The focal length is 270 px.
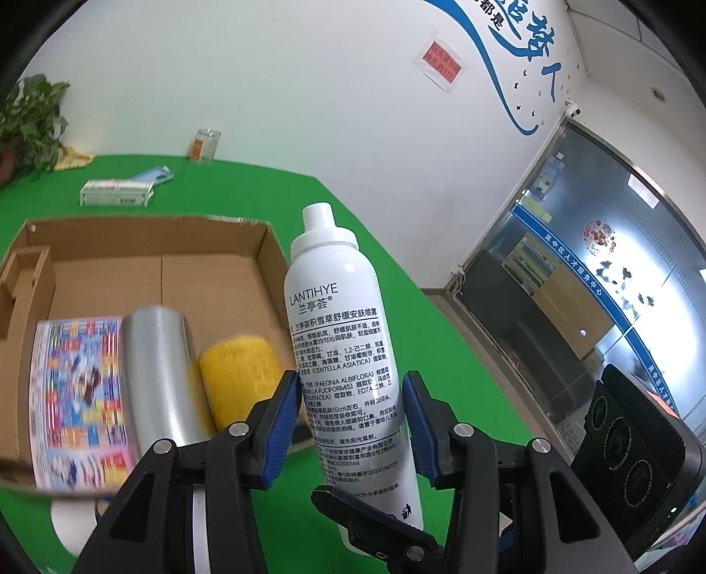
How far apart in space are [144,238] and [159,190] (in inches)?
11.72

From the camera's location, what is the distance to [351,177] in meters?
1.156

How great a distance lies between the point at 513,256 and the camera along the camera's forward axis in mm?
2159

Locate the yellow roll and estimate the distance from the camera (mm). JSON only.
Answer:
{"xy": [238, 375], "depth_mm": 246}

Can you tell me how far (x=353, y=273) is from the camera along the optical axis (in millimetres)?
107

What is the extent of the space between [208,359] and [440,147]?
1.477 m

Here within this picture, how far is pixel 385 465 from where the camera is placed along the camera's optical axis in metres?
0.098

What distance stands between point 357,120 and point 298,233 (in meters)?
0.641

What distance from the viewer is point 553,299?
1.887 meters

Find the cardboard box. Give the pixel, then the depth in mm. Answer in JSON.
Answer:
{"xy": [265, 247], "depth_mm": 468}

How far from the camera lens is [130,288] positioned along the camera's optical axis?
32.0 centimetres

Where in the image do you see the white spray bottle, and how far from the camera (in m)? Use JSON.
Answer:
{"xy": [349, 336], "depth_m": 0.102}

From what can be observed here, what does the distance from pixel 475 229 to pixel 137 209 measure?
7.541ft

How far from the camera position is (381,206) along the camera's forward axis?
1.399 metres

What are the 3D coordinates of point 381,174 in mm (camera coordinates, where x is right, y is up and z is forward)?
(137, 636, 1224)

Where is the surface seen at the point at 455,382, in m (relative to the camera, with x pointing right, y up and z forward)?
(0.217, -0.166, 0.542)

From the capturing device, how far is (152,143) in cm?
57.9

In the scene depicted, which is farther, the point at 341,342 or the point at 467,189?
the point at 467,189

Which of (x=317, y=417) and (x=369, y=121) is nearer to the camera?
(x=317, y=417)

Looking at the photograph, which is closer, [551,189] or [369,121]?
[369,121]
